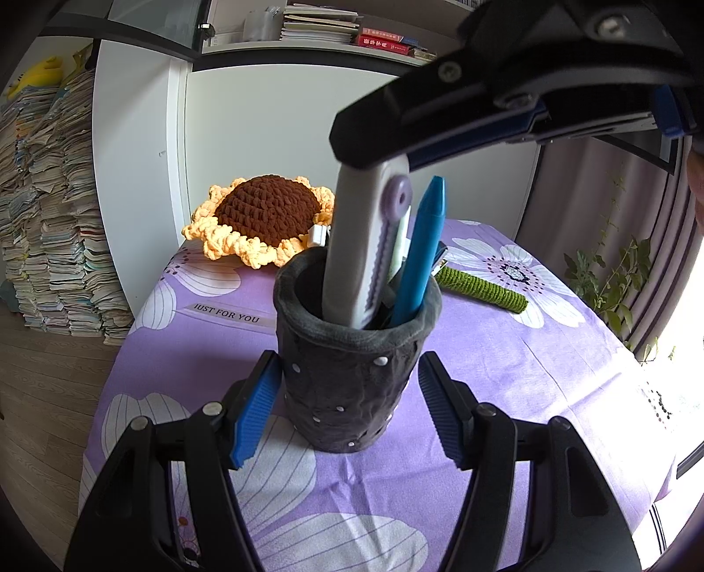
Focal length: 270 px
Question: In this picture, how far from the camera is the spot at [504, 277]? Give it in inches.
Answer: Its depth is about 13.7 in.

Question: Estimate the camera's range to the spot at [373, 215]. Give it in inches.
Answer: Maybe 3.0 in.

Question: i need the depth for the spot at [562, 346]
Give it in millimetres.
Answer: Its depth is about 233 mm.

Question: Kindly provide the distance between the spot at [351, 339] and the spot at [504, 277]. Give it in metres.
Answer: Roughly 0.342 m.

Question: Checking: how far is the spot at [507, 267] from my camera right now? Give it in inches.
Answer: 14.6 in or so.

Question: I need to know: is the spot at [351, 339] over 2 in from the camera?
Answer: Yes.

